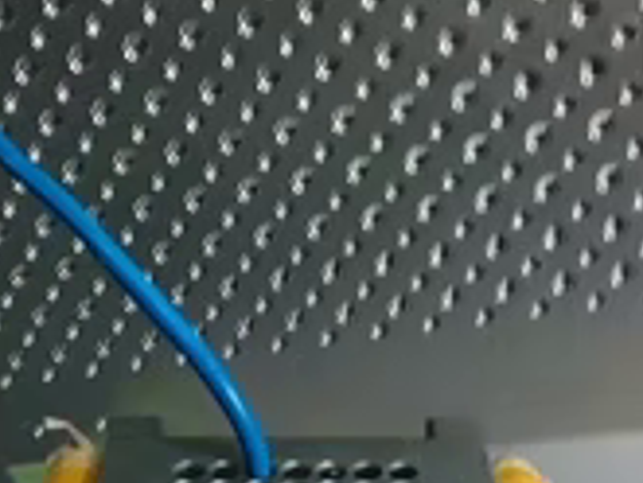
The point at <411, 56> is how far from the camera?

It's roughly 38 cm from the lens.

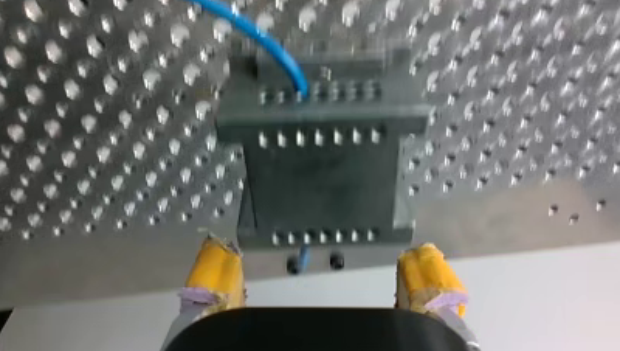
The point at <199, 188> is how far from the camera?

It's roughly 28 cm from the lens.

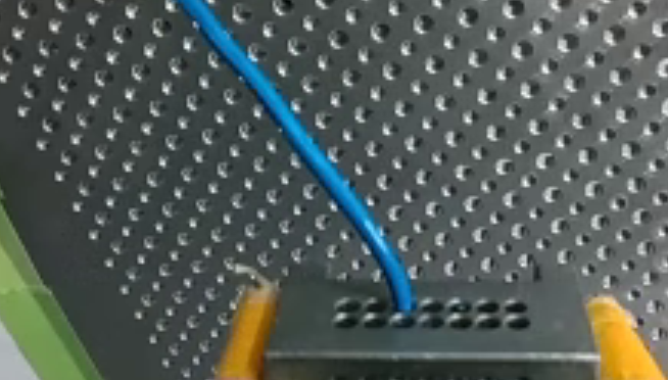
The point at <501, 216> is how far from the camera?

It's roughly 46 cm from the lens.

